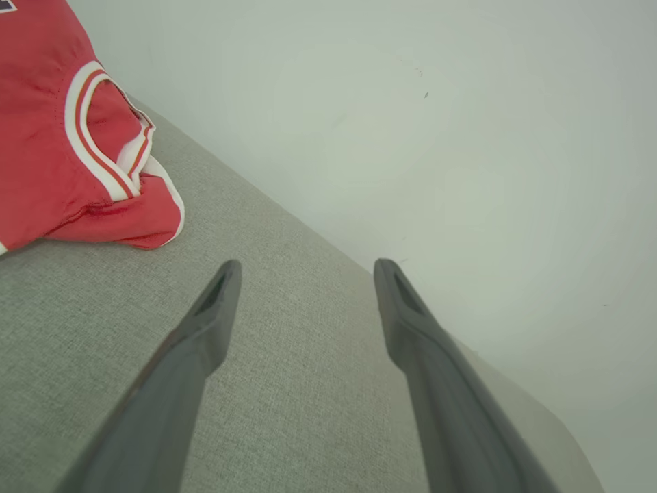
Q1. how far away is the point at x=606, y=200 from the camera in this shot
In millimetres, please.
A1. 616 mm

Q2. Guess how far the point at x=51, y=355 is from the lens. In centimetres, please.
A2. 15.8 cm

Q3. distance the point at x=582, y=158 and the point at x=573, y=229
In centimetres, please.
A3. 13.0 cm

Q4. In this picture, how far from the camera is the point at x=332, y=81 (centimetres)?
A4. 55.4 cm

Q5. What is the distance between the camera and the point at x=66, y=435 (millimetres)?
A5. 142 mm

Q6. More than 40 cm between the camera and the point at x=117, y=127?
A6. no

